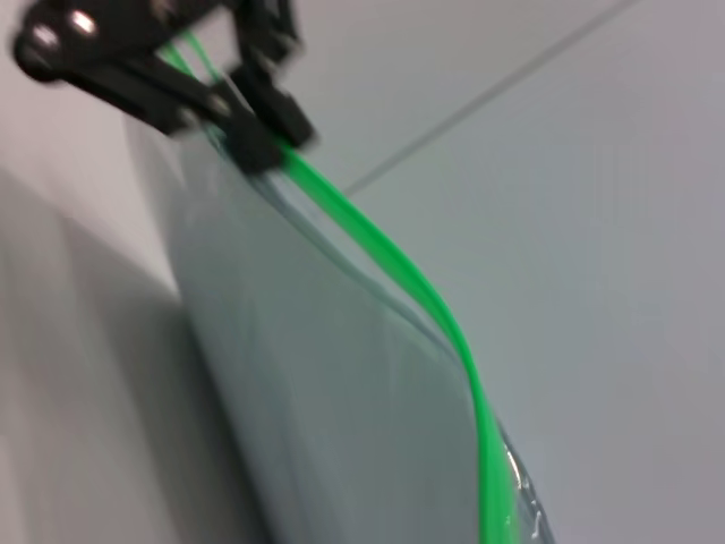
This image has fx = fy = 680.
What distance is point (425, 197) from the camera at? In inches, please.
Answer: 21 in
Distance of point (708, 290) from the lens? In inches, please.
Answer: 17 in
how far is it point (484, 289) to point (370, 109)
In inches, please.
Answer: 8 in
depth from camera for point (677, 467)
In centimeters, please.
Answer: 39 cm
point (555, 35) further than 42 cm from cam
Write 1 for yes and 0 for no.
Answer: 1
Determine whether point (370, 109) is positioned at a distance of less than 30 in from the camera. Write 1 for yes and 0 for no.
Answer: 1
